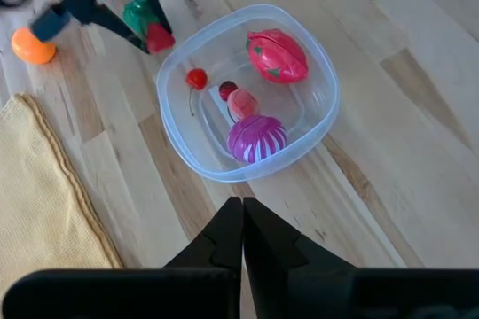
Input: Tell me how wide the magenta ball is. Reply in plain English.
Output: The width across the magenta ball works out to 55 mm.
Input: what is distance between the magenta ball @ x=258, y=139 and the red fruit @ x=278, y=55
Reply in plain English.
Output: Going straight from the magenta ball to the red fruit covers 83 mm.
Input: How far off is the red fruit from whoever took this picture? Reply in plain English.
Output: From the lens, the red fruit is about 271 mm away.
